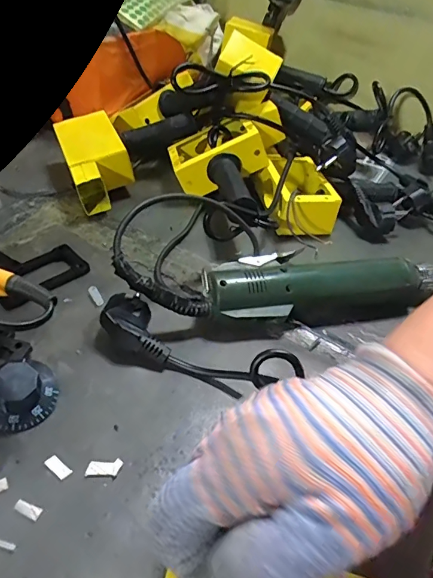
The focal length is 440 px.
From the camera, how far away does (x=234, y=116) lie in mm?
486

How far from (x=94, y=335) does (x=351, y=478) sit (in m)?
0.245

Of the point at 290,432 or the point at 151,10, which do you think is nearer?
the point at 290,432

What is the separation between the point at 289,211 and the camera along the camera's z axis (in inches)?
17.22

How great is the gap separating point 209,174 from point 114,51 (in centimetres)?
20.5

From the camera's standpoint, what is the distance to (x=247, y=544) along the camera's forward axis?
0.475ft

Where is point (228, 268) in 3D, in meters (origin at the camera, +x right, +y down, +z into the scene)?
(0.010, -0.016, 0.360)

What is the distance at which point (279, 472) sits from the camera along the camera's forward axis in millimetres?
147

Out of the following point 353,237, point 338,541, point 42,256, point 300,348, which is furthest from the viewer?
point 353,237

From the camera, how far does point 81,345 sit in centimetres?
33.8

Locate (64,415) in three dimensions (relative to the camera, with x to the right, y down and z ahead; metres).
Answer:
(-0.102, 0.085, 0.295)

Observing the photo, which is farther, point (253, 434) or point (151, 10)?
point (151, 10)

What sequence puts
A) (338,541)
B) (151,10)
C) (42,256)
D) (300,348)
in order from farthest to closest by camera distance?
(151,10) → (42,256) → (300,348) → (338,541)

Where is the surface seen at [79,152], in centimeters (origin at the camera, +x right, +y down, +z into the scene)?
(-14.3, -14.3, 46.0)

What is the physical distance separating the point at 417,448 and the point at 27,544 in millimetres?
208

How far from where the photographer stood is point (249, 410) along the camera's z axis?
0.567 ft

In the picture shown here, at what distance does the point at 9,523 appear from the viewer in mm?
242

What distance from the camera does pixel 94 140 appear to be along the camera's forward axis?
47.4 cm

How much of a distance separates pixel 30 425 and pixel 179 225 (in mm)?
248

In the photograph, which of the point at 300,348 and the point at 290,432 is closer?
the point at 290,432

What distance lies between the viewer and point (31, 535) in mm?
240

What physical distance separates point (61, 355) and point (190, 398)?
0.103 meters

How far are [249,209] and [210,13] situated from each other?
400mm
